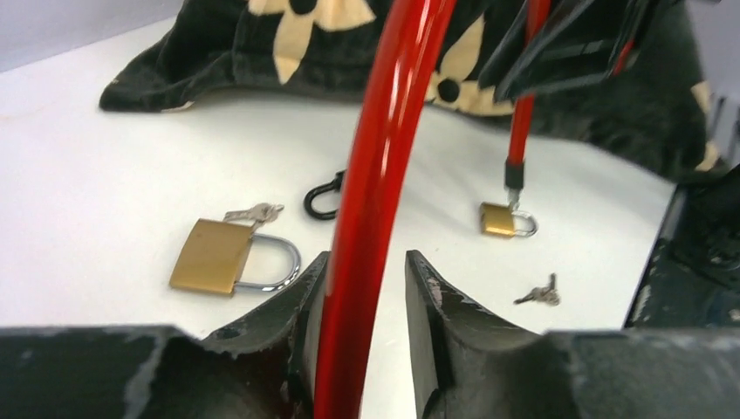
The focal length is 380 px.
the small silver key at (263, 213) depth (from camera)	36.3 cm
required lateral move for the small silver key at (263, 213)	Left
required lateral move for the small brass padlock at (499, 217)	Right
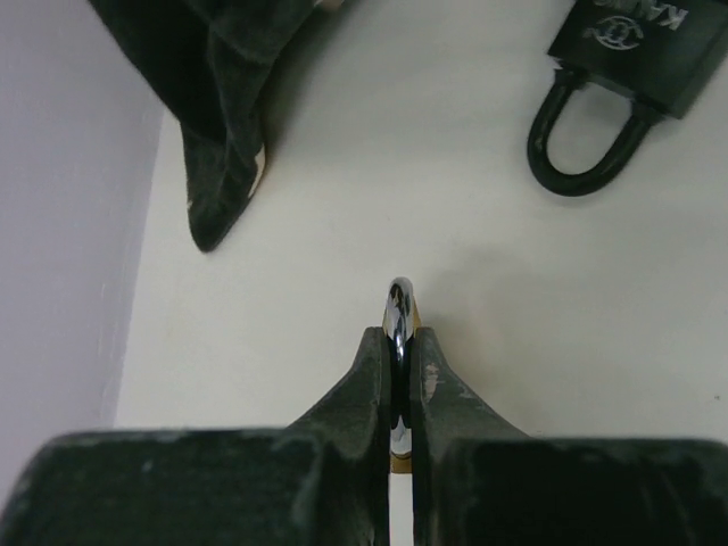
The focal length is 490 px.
the black padlock at (637, 46) depth (from camera)	15.2 cm
required lateral move for the black padlock at (637, 46)	Right
